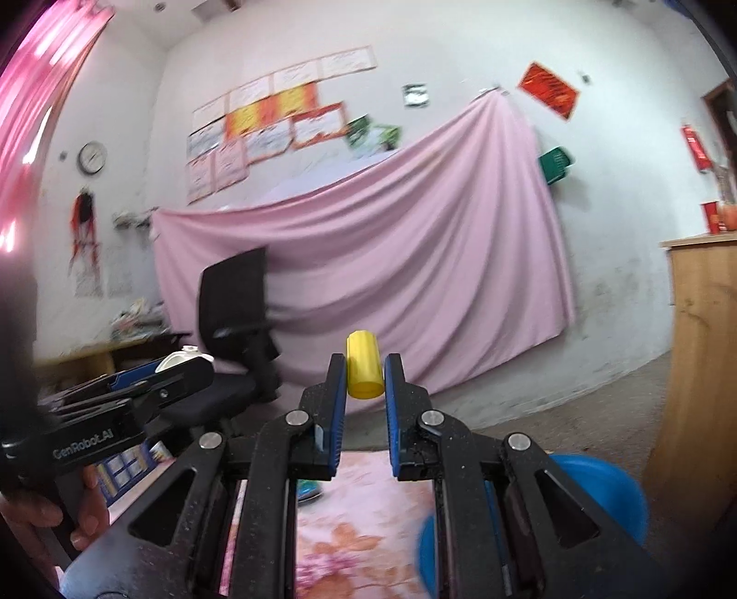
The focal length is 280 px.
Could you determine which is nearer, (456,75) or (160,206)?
(456,75)

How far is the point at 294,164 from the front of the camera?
119.7 centimetres

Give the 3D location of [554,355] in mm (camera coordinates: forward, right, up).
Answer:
(1064, 878, -287)

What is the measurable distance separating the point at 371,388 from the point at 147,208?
1.923 meters

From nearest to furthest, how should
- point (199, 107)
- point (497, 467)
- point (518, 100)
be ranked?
1. point (497, 467)
2. point (518, 100)
3. point (199, 107)

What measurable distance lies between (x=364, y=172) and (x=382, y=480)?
3.572 ft

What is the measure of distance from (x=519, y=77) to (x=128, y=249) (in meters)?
2.411

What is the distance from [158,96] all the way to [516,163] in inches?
97.42

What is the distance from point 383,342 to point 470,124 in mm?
1041

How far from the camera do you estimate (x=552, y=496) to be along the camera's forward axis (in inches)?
1.80

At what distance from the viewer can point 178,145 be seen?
129.7 cm

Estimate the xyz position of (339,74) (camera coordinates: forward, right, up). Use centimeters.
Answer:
(115.0, -12.7, 113.8)

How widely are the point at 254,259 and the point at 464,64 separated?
1.447 m

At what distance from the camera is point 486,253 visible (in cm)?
102.8

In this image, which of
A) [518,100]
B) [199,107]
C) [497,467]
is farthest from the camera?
[199,107]

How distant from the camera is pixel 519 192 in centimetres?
99.9

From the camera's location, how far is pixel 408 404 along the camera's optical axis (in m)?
0.087

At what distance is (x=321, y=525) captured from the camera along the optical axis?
23.8 cm

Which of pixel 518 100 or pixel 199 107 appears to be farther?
pixel 199 107

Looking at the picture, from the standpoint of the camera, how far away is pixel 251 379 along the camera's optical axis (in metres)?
0.901

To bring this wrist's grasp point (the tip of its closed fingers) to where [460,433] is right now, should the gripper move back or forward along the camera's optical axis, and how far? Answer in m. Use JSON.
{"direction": "back", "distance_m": 0.059}

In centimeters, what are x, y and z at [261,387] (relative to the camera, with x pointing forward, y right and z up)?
(84.7, -33.4, -30.8)

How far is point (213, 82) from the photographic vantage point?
49.57 inches

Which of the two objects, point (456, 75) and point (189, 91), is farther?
point (189, 91)

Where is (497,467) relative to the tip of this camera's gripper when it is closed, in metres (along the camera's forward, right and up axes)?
(-0.069, 0.036, -0.012)

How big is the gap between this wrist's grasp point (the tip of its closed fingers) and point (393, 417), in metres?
0.047

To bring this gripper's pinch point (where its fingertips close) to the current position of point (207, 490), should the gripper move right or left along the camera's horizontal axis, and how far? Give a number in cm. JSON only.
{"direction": "left", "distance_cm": 3.8}
